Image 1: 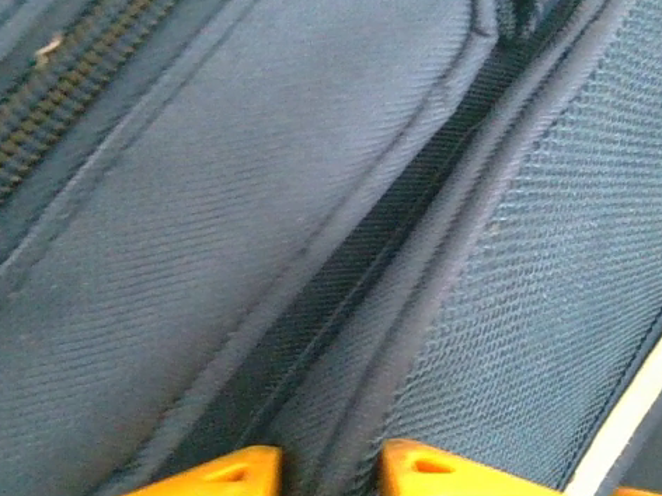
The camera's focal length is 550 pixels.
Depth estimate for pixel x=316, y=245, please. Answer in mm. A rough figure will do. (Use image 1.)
Roughly 97 millimeters.
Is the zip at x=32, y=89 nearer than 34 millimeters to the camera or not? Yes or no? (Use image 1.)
No.
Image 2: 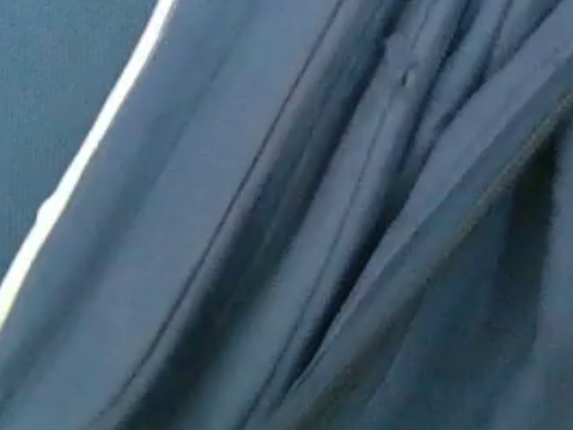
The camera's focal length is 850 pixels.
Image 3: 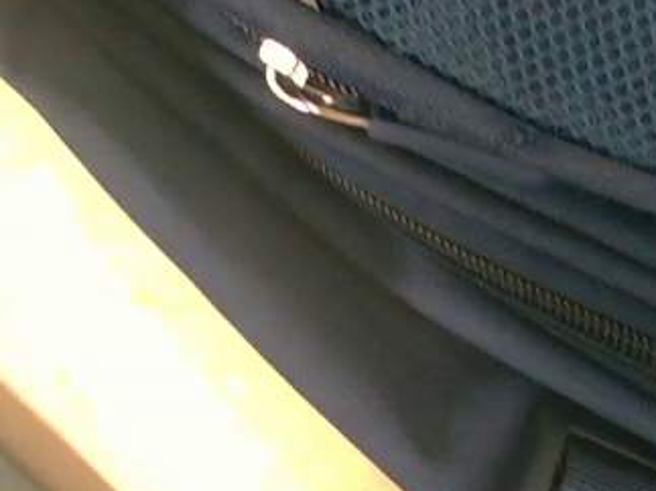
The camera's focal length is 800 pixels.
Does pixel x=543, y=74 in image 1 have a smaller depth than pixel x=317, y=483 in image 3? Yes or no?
Yes.
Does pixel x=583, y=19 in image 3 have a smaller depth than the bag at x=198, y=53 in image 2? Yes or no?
Yes.
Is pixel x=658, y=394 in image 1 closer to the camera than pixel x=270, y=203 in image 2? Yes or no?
Yes.
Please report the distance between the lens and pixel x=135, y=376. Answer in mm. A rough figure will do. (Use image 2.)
Roughly 189 millimeters.
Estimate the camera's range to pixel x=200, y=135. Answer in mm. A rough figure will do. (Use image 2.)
Roughly 195 millimeters.
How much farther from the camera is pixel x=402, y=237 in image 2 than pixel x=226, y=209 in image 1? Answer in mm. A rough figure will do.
79 millimeters.
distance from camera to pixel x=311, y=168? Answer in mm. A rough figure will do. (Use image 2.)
Roughly 189 millimeters.
